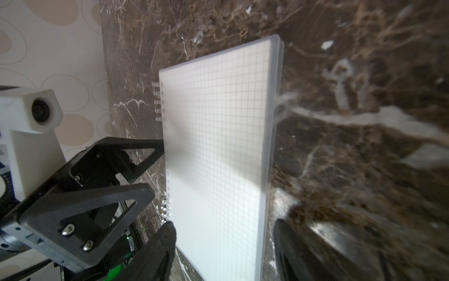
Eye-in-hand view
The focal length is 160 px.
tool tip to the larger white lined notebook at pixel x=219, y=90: 9 cm
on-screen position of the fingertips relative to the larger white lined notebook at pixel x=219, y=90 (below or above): below
